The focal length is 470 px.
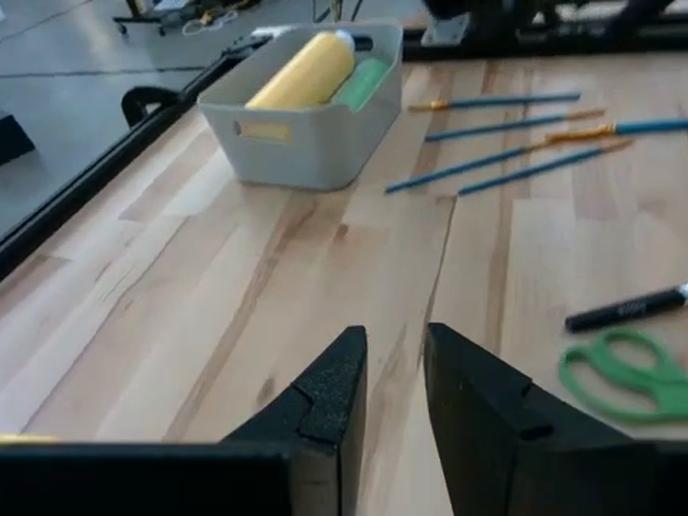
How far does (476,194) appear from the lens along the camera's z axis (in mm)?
377

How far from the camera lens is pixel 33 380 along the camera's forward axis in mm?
309

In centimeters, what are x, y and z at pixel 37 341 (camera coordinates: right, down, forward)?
(-22.1, 6.1, 33.6)

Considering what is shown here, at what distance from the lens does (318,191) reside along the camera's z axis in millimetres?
417

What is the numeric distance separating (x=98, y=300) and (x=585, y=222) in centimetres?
36.9

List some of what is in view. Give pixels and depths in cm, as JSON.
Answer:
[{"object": "yellow paint bottle", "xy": [307, 69], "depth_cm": 42.2}]

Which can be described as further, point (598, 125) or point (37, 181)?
point (37, 181)

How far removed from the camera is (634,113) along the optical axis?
425 mm

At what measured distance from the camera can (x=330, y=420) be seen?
63mm

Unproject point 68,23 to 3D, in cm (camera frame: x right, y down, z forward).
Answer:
(-293.6, -249.4, 497.5)

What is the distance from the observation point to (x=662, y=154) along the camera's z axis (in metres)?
0.374

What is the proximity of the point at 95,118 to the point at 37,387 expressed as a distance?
3184 millimetres

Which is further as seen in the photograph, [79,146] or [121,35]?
[121,35]

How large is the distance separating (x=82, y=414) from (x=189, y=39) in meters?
4.241

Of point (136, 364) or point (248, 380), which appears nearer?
point (248, 380)

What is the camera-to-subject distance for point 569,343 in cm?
26.1

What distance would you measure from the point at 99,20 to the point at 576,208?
19.123 feet

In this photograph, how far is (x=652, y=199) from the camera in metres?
0.336
